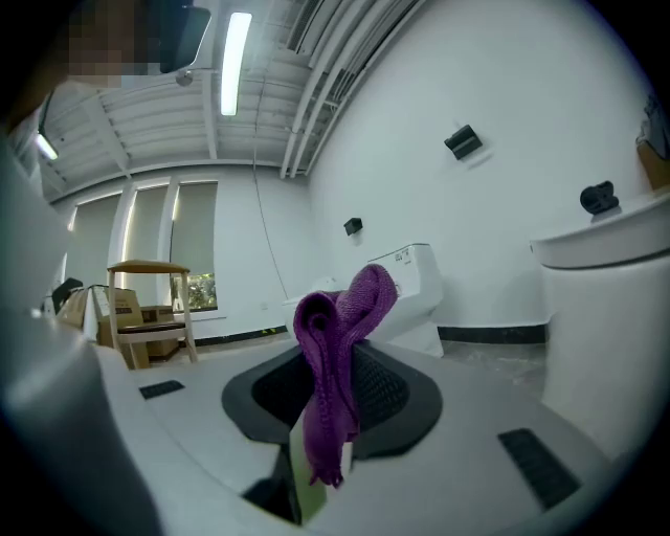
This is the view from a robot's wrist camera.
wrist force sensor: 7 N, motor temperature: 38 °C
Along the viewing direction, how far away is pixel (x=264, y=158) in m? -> approx. 2.17 m
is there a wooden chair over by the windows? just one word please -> yes
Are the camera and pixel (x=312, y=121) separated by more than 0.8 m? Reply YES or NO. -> YES
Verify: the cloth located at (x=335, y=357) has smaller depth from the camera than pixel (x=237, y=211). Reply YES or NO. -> YES
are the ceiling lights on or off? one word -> on
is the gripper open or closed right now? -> it looks closed, pinching a purple cloth.
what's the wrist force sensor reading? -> the wrist force sensor reads 7 N.
